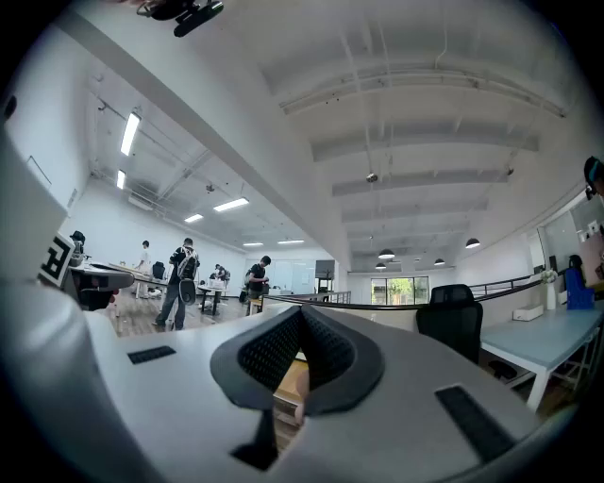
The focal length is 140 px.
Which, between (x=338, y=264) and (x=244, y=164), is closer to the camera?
(x=244, y=164)

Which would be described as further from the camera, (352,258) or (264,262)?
(352,258)

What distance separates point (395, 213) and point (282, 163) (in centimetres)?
436.3

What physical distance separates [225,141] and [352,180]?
327.4 cm

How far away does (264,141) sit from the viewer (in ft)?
4.50

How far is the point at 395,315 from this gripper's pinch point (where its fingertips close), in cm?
118.5

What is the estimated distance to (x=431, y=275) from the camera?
495.8 centimetres

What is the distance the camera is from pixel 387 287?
5589 millimetres

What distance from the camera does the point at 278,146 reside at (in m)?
1.62

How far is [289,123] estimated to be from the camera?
183.9 cm

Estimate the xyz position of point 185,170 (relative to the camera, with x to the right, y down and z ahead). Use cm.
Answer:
(-296.1, -172.3, 282.2)

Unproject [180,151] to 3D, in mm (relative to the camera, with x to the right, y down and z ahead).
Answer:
(-2568, -1835, 2192)

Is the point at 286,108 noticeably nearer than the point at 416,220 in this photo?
Yes

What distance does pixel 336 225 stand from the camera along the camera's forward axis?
4.35 metres

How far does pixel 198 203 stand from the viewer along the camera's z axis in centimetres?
467.3

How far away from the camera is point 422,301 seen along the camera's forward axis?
483.6 centimetres

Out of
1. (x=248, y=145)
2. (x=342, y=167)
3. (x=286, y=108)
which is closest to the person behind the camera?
(x=248, y=145)

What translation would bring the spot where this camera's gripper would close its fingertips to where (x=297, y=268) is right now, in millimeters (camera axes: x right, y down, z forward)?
(-200, 1289, 6151)

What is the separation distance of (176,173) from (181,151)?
3.479ft

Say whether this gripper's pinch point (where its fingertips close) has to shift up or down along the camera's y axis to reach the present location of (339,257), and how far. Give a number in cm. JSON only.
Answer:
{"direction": "down", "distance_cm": 58.2}

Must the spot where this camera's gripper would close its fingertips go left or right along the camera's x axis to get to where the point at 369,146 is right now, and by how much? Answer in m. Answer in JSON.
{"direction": "right", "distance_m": 0.968}

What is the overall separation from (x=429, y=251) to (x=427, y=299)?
2.33m

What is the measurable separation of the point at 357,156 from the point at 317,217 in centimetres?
159.9

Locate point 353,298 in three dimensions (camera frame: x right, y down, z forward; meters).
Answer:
(2.301, 2.729, 5.974)

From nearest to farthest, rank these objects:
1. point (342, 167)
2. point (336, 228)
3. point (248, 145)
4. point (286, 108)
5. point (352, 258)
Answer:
point (248, 145) → point (286, 108) → point (342, 167) → point (336, 228) → point (352, 258)

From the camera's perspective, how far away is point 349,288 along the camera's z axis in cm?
618.6

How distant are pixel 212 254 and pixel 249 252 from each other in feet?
6.10
